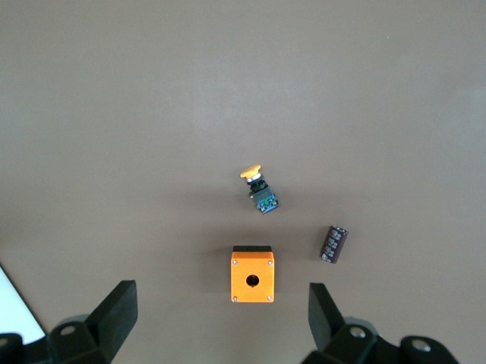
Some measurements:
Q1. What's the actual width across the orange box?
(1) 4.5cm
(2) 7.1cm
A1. (2)

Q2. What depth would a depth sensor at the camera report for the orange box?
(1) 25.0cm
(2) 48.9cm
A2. (2)

